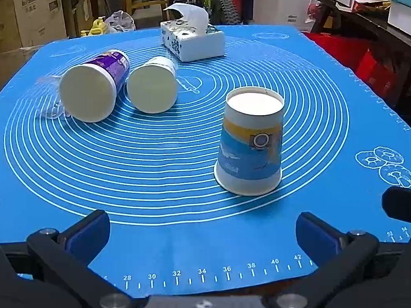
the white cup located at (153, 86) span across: 6.8 centimetres.
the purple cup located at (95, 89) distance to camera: 35.7 centimetres.
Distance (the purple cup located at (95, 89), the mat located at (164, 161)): 13.4 centimetres.
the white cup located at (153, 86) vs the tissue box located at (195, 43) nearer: The white cup.
